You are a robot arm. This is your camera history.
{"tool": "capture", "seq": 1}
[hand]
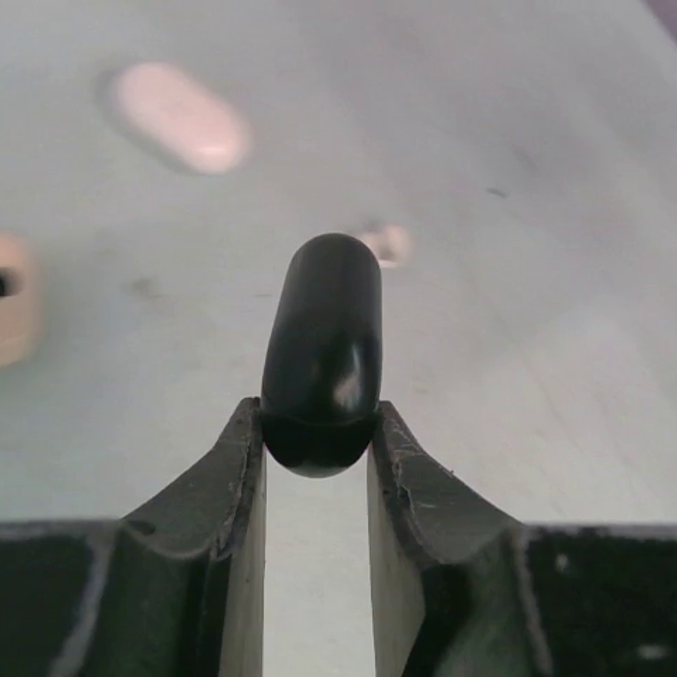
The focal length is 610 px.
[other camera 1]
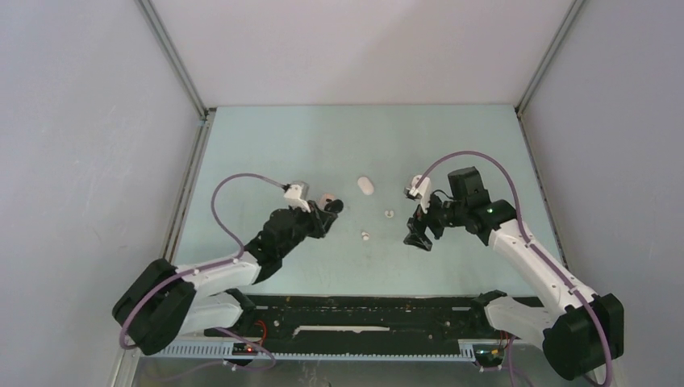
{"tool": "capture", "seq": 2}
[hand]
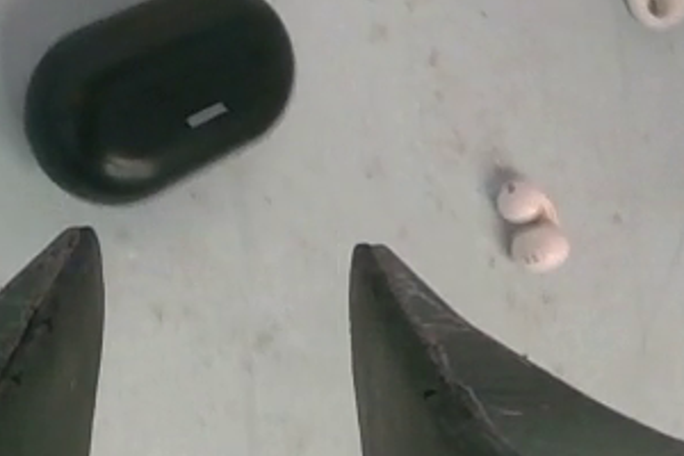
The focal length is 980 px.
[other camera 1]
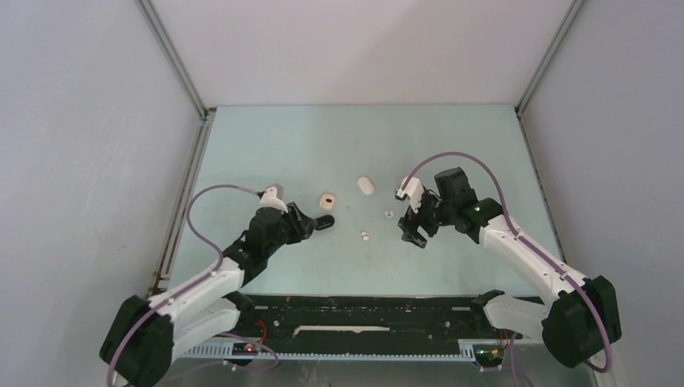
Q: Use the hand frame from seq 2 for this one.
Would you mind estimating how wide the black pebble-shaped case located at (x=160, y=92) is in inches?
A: 1.5
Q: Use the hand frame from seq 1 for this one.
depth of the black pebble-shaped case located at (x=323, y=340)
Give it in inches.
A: 5.0
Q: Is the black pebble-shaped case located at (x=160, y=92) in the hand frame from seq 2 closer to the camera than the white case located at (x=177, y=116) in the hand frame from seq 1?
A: Yes
